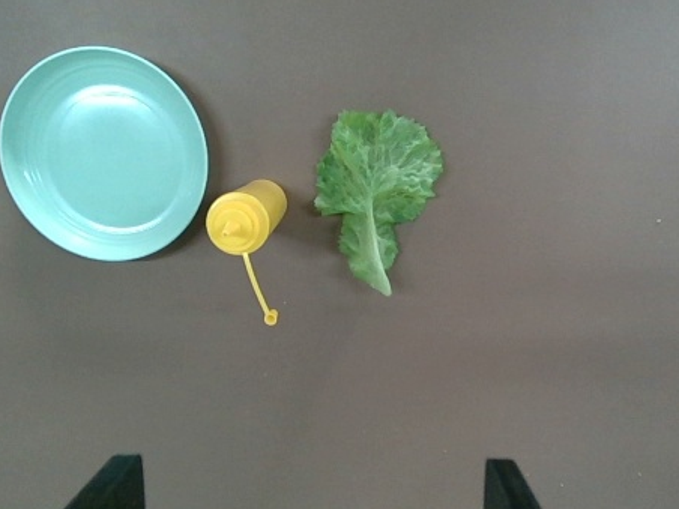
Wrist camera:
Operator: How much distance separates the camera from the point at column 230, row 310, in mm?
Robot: It's 604 mm away.
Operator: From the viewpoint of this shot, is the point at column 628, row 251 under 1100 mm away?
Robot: Yes.
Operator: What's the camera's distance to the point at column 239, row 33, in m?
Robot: 0.543 m from the camera.
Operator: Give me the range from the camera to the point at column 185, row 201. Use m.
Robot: About 0.566 m from the camera.
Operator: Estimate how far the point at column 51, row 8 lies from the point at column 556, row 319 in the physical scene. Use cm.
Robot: Roughly 57.3 cm in a straight line.
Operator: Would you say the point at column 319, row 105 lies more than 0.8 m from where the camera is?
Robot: No.
